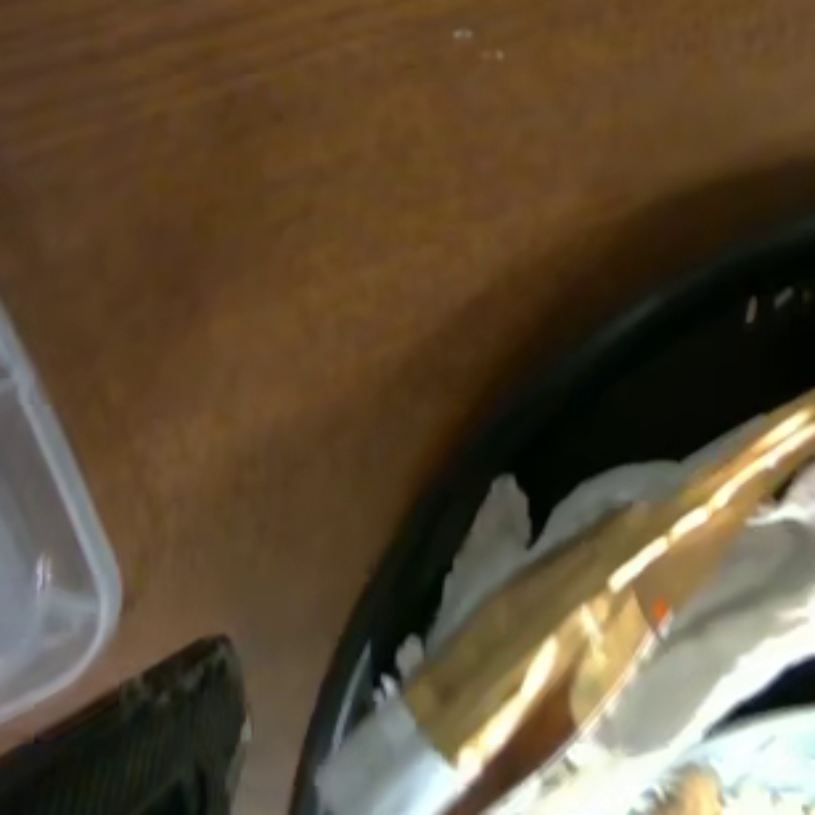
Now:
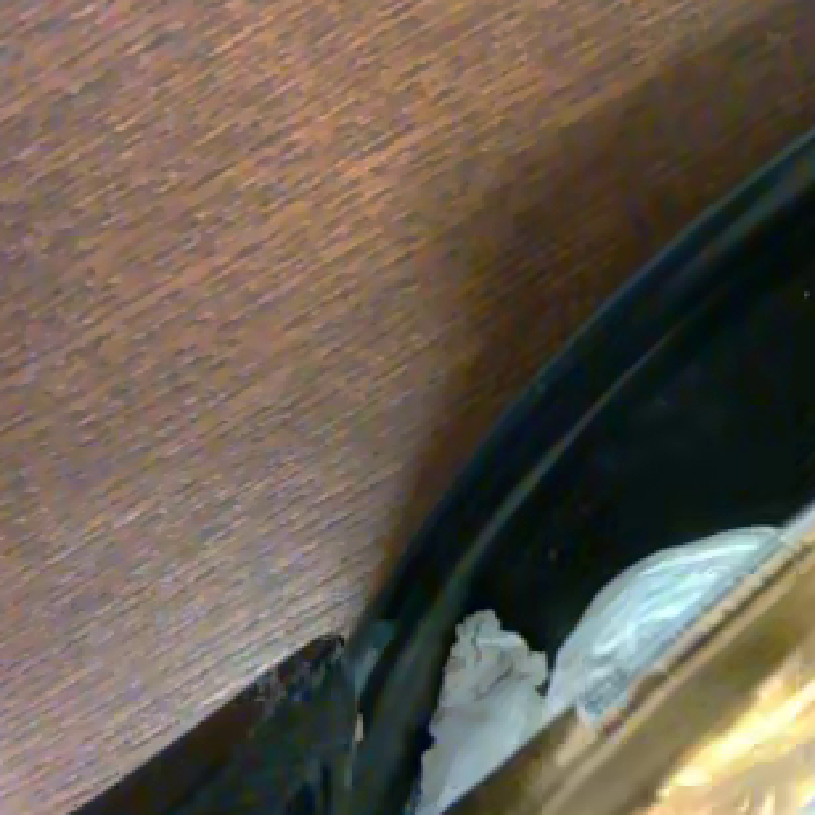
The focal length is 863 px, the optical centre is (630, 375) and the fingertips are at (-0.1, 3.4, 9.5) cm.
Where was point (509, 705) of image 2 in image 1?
[506, 553]
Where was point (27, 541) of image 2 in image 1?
[228, 417]
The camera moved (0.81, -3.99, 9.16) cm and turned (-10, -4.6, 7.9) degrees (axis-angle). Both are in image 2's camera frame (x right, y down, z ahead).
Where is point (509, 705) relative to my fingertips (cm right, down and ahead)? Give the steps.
Match in image 1: (506, 553)
Lens distortion: small
Corrected for the turn = (506, 553) rotated by (10, 4.6, -7.9) degrees = (593, 410)
Disparity in y = 410 - 705 = -295 px
Pixels from centre = 410 - 375 = 35 px
Depth = (focal length × move down - pixels from centre × move ahead) / disparity = (863 × (-3.99) - 35 × 9.16) / (-295) = (-3443.37 - 320.6) / (-295) = -3763.97 / (-295) = 12.8 cm
Right of the camera = (x - centre x) × depth / focal length = (509 - 630) × 12.8 / 863 = -1.8 cm
Down from the camera = (y - centre y) × depth / focal length = (705 - 375) × 12.8 / 863 = 4.9 cm
Offset = (right, down, depth) - fingertips = (-1.8, 4.9, 12.8) - (-0.1, 3.4, 9.5) = (-1.7, 1.5, 3.3) cm
Between the fingers? no
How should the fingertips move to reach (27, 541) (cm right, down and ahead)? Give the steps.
Match in image 1: (228, 417)
Lens distortion: small
Corrected for the turn = (228, 417) rotated by (10, 4.6, -7.9) degrees = (308, 316)
Disparity in x = 308 - 27 = 281 px
Pixels from centre = 308 - 630 = -322 px
Depth = (focal length × move right - pixels from centre × move ahead) / disparity = (863 × 0.81 - (-322) × 9.16) / 281 = (699.03 - (-2949.52)) / 281 = 3648.55 / 281 = 13.0 cm
Right of the camera = (x - centre x) × depth / focal length = (27 - 630) × 13.0 / 863 = -9.1 cm
Down from the camera = (y - centre y) × depth / focal length = (541 - 375) × 13.0 / 863 = 2.5 cm
Offset = (right, down, depth) - fingertips = (-9.1, 2.5, 13.0) - (-0.1, 3.4, 9.5) = (-9.0, -0.9, 3.5) cm
Between the fingers? no
